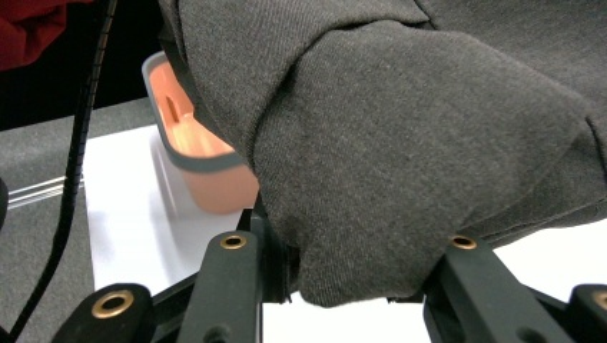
Can you tell how far the spot at pixel (328, 76) is from the camera?
2.8 inches
Can you tell how far the spot at pixel (405, 149) is from the camera?
2.6 inches
Can you tell how far the spot at pixel (125, 170) is from the camera?
13.6 inches
Can you tell how far the spot at pixel (57, 123) is from the camera?
53.3 inches
Can you tell how far the spot at pixel (331, 153) is from the camera?
2.7 inches
Can you tell how far the spot at pixel (277, 27) is from the camera?
2.9 inches
Next, the distance between the spot at pixel (277, 27) and the spot at pixel (405, 149).
1.6 inches
